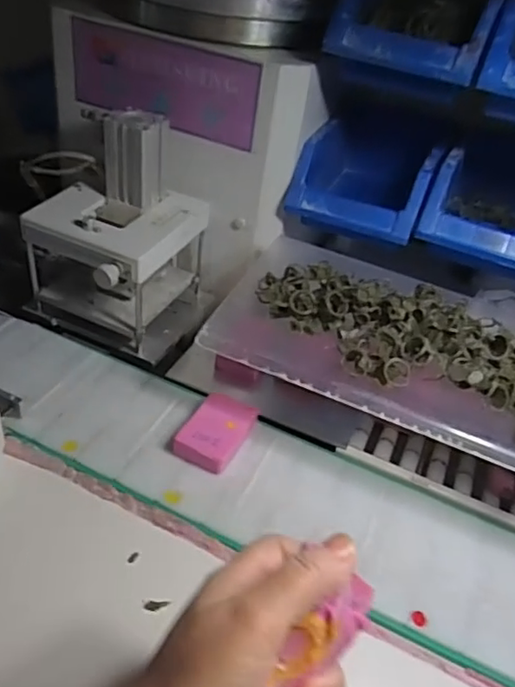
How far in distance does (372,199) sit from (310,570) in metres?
0.539

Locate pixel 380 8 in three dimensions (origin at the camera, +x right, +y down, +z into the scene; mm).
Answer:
(100, -274, 495)

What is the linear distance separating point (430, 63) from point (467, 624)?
41.1 centimetres

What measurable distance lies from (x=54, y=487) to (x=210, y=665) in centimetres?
26.7

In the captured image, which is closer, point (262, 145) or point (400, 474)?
point (400, 474)

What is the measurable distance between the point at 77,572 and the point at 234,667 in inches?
8.65

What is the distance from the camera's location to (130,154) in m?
0.534

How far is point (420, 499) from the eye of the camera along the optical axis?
470 millimetres

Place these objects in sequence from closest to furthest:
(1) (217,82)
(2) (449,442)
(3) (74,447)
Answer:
(2) (449,442), (3) (74,447), (1) (217,82)

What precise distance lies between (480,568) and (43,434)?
345 millimetres

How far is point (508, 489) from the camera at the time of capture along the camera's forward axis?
481mm

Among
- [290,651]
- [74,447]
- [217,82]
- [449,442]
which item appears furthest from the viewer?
[217,82]

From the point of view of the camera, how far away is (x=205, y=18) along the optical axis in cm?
56.6

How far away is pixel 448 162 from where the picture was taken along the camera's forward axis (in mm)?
544

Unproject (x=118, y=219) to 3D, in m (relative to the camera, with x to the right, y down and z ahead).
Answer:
(-0.137, -0.122, 0.579)

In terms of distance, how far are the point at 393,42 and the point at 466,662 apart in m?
0.455

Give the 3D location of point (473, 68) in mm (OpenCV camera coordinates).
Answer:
(163, -208, 459)

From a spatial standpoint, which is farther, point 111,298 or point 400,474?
point 111,298

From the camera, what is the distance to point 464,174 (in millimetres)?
639

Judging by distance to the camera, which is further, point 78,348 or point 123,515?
point 78,348

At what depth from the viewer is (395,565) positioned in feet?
1.393

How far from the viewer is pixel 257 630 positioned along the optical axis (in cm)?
22.1

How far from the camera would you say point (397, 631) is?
38.8cm
